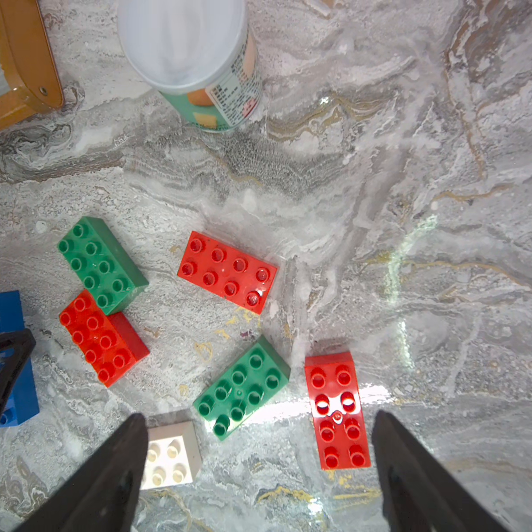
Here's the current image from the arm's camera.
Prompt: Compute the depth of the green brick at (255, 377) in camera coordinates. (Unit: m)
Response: about 0.201 m

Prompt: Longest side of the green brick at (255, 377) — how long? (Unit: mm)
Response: about 65 mm

